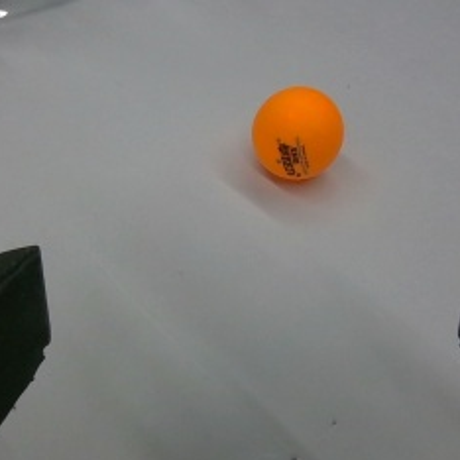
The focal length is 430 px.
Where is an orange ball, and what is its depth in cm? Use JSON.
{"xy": [297, 122], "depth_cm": 17.3}
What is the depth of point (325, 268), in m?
0.173
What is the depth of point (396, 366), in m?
0.150
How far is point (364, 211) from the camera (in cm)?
19.4
